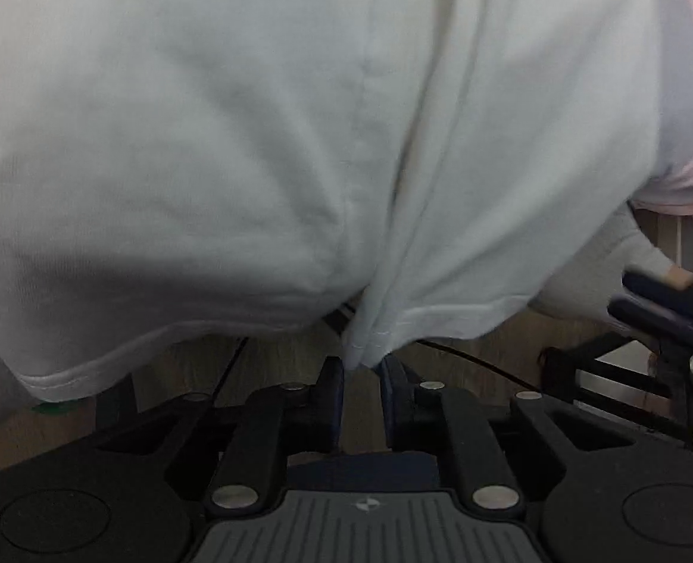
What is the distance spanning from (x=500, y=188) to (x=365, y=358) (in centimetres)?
6.9

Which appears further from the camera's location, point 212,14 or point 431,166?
point 431,166

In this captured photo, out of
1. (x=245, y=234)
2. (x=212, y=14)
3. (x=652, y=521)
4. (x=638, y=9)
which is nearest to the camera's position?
(x=652, y=521)

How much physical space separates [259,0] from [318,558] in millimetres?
92

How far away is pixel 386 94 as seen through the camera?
0.092 m

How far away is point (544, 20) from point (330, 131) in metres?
0.075

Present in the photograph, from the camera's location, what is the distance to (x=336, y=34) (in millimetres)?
82

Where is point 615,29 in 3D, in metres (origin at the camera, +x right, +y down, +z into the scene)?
(0.096, -0.090, 0.120)

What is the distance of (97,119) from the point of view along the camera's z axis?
2.65 inches

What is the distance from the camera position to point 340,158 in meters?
0.094

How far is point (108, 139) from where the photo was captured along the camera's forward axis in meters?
0.070

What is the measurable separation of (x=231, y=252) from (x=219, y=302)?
17 millimetres

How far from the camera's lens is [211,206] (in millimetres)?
85

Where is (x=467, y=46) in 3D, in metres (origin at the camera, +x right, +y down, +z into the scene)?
(0.029, -0.057, 0.096)

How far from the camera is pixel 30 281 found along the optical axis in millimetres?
77

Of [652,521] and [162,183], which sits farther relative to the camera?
[162,183]

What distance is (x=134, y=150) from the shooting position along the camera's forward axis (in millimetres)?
73
